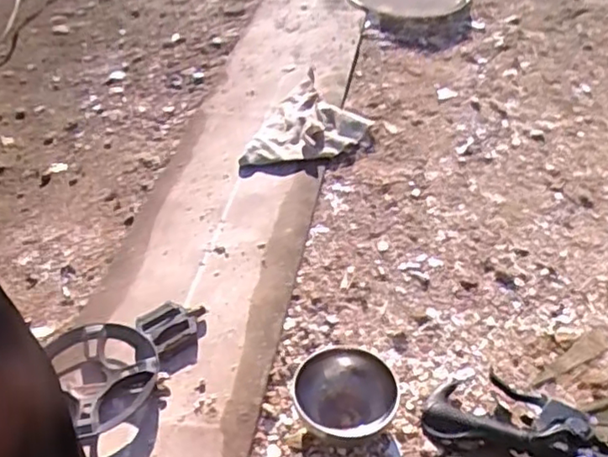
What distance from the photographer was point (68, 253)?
1.08m

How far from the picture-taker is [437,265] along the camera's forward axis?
0.98 meters

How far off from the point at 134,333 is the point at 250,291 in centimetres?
17.7

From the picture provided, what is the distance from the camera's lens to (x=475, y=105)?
1.25m

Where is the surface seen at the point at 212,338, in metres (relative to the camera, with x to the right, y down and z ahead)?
(-0.129, 0.156, 0.915)

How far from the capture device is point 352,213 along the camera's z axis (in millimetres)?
1083

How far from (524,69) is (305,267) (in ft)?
2.24

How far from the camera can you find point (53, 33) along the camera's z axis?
1.75m

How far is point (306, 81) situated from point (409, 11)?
33.2 cm

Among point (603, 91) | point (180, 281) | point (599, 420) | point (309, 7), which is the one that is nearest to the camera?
point (599, 420)

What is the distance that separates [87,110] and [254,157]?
47.3 centimetres

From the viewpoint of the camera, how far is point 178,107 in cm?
135.2

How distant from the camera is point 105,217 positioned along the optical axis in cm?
113.5

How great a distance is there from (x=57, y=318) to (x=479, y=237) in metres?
0.67

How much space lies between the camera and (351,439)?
30.89 inches

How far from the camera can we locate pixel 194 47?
1438 millimetres

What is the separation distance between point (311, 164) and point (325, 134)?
66 mm

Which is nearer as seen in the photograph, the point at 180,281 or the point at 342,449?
the point at 342,449

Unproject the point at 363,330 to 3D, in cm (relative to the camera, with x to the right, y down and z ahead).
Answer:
(8.3, 14.4, 91.1)

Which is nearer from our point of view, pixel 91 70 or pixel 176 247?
pixel 176 247

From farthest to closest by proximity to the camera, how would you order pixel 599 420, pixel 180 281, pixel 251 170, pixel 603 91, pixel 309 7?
pixel 309 7, pixel 603 91, pixel 251 170, pixel 180 281, pixel 599 420

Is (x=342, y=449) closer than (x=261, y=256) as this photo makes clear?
Yes

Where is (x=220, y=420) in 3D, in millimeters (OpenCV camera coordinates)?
(-106, 243, 818)
